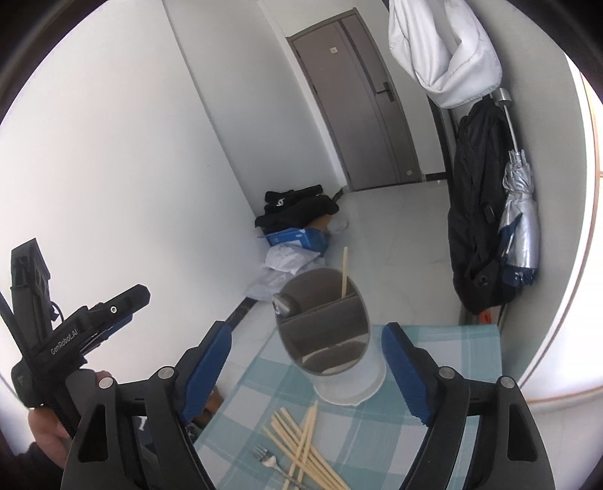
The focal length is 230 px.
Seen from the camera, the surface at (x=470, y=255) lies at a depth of 38 centimetres.
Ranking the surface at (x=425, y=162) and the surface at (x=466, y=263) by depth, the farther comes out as the surface at (x=425, y=162).
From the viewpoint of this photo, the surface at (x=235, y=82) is 127 centimetres away.
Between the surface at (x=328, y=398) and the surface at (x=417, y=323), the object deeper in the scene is the surface at (x=417, y=323).
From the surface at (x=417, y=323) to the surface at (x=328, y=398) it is 68 centimetres.
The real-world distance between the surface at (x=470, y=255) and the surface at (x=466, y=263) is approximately 2 centimetres.
